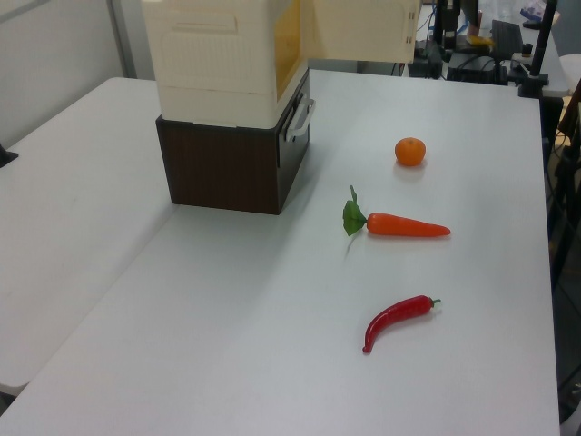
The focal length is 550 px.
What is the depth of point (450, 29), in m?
1.068
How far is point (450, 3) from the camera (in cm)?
100.9
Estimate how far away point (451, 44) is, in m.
1.086
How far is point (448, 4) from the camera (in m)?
1.009
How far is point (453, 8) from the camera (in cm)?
100.5
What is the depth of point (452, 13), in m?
1.013
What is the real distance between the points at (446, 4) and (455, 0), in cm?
1.8
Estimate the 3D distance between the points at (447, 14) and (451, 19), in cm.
1.8
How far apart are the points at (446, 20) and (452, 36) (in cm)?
5.1
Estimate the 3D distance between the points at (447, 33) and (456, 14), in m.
0.063
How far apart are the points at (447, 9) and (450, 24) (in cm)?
4.6
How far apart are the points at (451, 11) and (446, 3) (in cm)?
3.0
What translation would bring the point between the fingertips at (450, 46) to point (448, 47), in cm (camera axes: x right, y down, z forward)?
-0.5, 0.3, -0.5
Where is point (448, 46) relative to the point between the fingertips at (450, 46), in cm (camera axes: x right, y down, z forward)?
-0.5, 0.2, -0.6
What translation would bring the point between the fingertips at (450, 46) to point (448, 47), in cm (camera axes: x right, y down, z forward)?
-0.7, 0.3, -0.5
